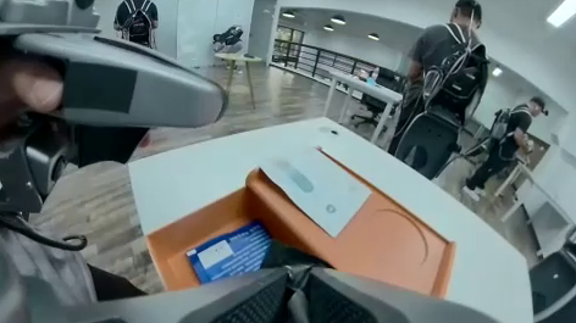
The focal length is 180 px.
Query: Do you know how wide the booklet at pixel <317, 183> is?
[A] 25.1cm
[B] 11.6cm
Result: [B]
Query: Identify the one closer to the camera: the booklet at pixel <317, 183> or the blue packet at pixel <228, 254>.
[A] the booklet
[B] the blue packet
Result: [B]
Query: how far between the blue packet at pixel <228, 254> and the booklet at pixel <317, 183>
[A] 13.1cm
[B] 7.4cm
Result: [A]
